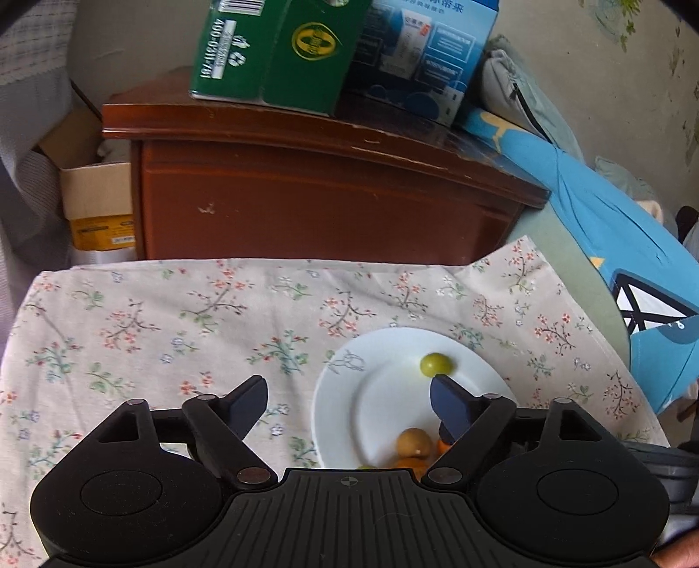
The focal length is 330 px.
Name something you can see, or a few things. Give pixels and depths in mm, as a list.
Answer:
- white plate (336, 411): 233 mm
- brown kiwi-like fruit (413, 441): 219 mm
- single small green fruit (435, 365): 293 mm
- green carton (275, 47): 175 mm
- floral tablecloth (174, 323): 252 mm
- dark wooden cabinet (315, 201): 296 mm

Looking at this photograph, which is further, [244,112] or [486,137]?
[486,137]

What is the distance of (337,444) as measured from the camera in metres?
0.213

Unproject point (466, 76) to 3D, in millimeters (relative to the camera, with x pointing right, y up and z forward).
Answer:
(181, 352, 397)

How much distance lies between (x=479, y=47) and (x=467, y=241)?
32.3 centimetres

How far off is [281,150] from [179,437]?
23.3 cm

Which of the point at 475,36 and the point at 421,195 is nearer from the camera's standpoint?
the point at 421,195

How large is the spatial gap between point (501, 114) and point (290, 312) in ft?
1.534

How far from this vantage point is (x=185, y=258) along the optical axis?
292mm

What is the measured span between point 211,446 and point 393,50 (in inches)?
21.27

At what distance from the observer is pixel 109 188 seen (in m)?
0.310

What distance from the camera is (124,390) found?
0.642 feet

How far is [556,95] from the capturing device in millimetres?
654

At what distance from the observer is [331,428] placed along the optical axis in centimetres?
22.0

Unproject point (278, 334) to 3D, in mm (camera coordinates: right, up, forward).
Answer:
(-63, -29, 281)

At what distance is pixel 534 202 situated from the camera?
14.19 inches

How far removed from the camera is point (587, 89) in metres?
0.644

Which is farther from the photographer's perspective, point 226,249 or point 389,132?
point 226,249
